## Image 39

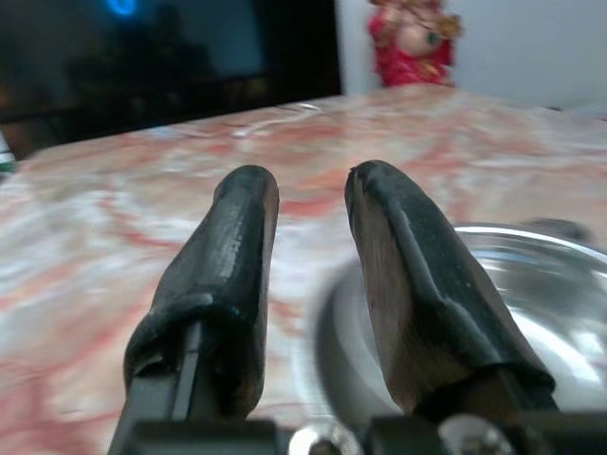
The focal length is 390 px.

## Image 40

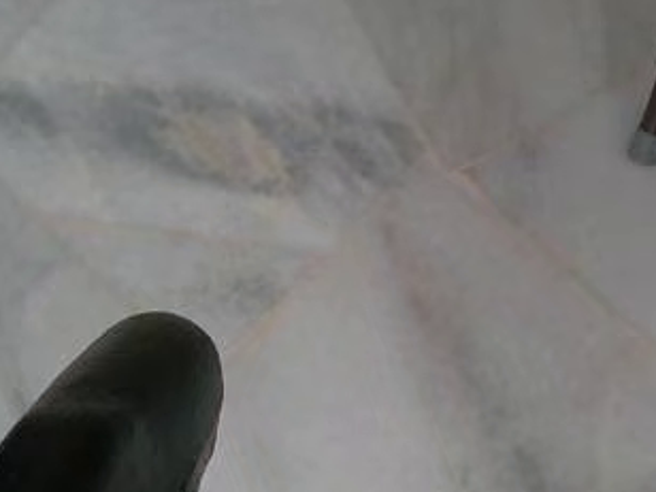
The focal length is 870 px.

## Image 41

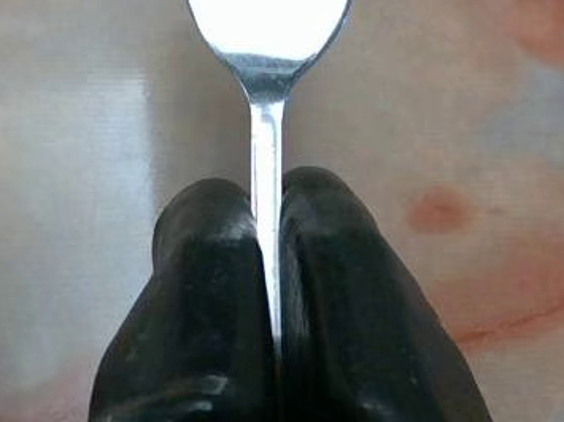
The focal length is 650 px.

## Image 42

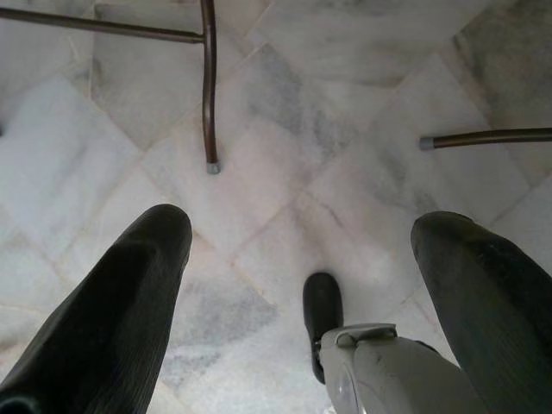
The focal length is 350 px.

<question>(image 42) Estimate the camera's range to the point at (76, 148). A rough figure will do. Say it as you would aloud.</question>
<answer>sixty-nine centimetres</answer>
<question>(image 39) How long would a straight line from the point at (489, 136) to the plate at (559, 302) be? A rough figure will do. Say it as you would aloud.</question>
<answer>fifty centimetres</answer>
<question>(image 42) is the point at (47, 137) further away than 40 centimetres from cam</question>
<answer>yes</answer>
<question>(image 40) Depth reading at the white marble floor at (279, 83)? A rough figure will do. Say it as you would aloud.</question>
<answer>seventy-two centimetres</answer>
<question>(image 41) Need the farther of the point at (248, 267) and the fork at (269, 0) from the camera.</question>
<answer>the fork at (269, 0)</answer>
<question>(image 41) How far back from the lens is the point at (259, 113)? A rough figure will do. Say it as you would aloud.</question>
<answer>ten centimetres</answer>
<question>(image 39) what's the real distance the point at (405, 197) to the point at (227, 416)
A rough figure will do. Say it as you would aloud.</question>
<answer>five centimetres</answer>
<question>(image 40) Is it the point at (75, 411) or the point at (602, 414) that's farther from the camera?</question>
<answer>the point at (602, 414)</answer>
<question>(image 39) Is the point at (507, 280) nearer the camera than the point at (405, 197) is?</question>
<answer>no</answer>
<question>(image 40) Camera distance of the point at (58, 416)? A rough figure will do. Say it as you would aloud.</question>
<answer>eight centimetres</answer>
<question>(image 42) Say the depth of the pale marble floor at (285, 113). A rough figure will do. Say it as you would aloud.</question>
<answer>sixty-seven centimetres</answer>
